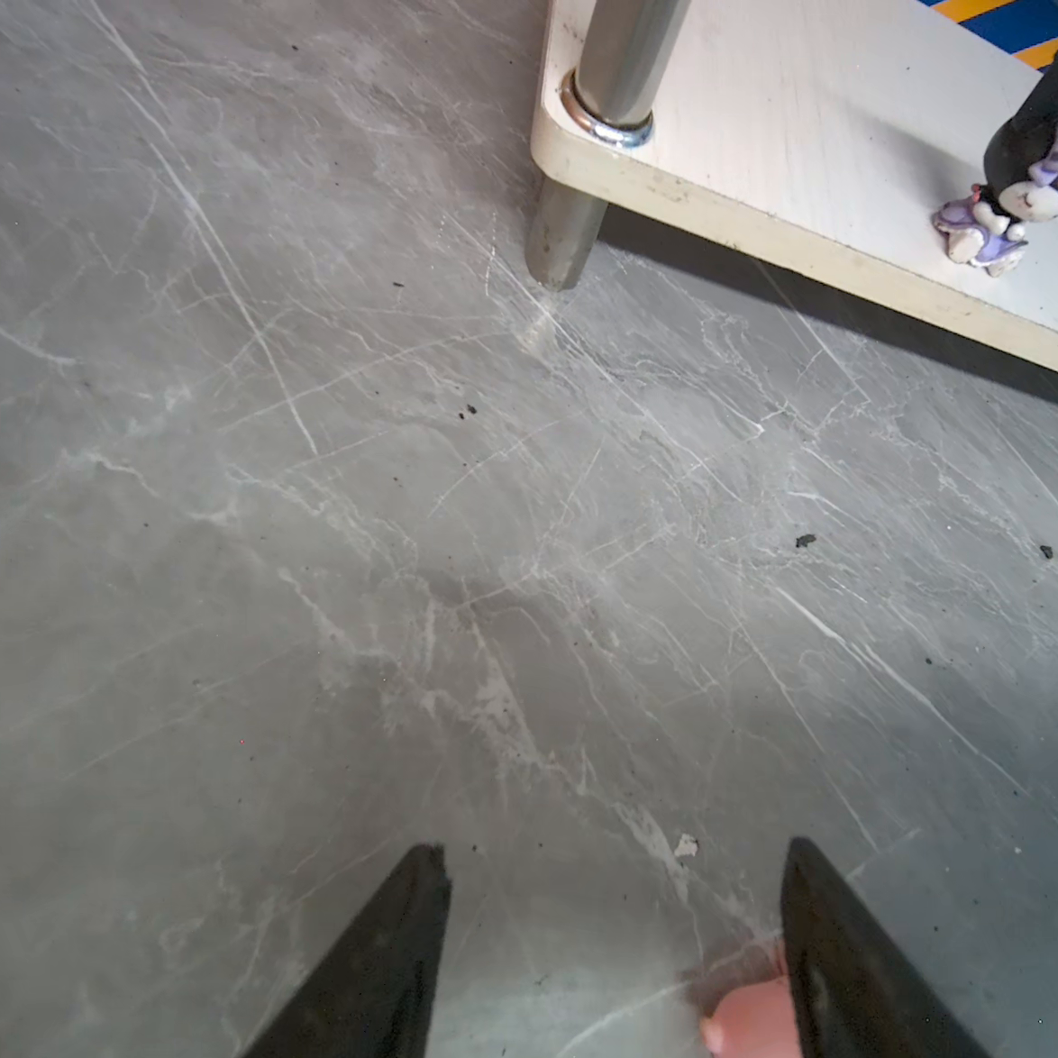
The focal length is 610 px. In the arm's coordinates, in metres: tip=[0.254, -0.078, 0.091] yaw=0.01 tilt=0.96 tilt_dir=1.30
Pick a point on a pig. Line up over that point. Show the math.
Pig: pixel (749, 1030)
Going straight down, the gripper lands at: (497, 862)
Offset right in the image ≈ 0.060 m
Offset up in the image ≈ -0.036 m
Image right, in the arm's axes = (cos(yaw), sin(yaw)) = (cos(0.01), sin(0.01)) = (1.000, 0.010)
Image up, in the arm's axes = (-sin(yaw), cos(yaw)) = (-0.010, 1.000)
Move = offset right × image right + offset up × image up = 0.060 × (1.000, 0.010) + (-0.036) × (-0.010, 1.000) = (0.060, -0.035) m
New position = tip + move = (0.254, -0.078) + (0.060, -0.035) = (0.314, -0.113) m
Distance to move = √(0.060² + (-0.035)²) = 0.069 m
Already lined up (within 0.02 m)? 0.069 ≥ 0.02, so no
